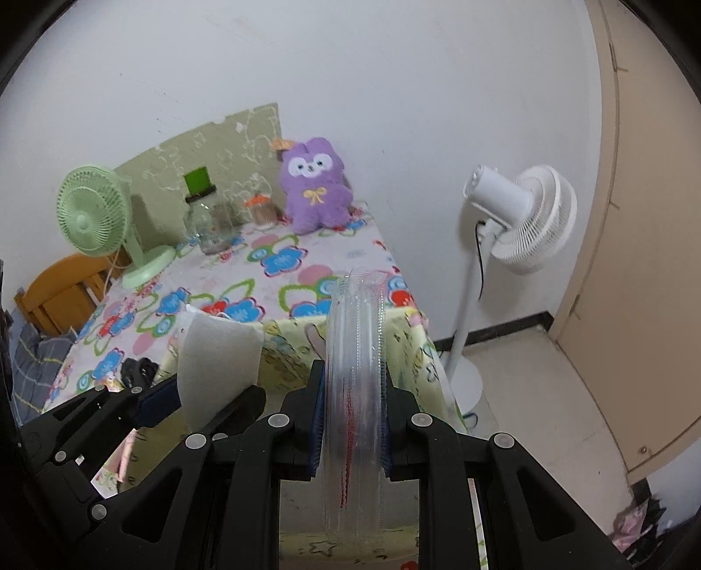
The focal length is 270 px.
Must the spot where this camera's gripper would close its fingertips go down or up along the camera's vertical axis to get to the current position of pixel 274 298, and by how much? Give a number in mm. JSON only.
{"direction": "up", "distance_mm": 40}

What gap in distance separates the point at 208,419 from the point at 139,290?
555 millimetres

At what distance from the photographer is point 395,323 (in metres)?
0.188

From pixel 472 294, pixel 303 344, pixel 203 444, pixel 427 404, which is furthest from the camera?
pixel 472 294

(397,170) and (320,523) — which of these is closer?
(320,523)

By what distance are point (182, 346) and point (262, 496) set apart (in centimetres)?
7.9

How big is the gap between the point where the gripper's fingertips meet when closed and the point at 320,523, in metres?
0.133

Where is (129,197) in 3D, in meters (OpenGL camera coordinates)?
(-0.446, 0.211, -0.384)

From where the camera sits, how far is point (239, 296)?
0.394 metres

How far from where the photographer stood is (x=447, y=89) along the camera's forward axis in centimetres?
47.4

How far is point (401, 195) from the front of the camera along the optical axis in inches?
25.70

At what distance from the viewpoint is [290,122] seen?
19.92 inches

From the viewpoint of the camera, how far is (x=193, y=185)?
0.441 m

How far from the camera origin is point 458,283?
857mm

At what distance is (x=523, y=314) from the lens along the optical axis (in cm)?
105.0

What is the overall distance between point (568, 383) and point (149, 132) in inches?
67.26

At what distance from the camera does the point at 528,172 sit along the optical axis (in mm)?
509

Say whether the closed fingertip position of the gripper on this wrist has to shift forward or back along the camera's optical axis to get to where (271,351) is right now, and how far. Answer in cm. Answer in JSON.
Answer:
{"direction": "forward", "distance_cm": 7.0}

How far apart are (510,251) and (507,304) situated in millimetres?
559

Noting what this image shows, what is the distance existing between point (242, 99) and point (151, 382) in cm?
58.4

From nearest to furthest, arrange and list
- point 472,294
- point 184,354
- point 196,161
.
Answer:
point 184,354 < point 196,161 < point 472,294

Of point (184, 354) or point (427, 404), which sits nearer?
point (184, 354)

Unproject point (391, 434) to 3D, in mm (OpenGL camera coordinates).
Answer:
(13, -40, -74)

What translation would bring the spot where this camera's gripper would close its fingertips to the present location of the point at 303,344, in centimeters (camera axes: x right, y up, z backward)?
(-3.4, 0.4, -6.8)

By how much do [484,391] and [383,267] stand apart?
2.771ft

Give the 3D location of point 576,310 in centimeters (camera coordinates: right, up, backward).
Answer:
(98.2, -4.1, -85.4)

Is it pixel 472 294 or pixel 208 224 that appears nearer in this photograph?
pixel 208 224
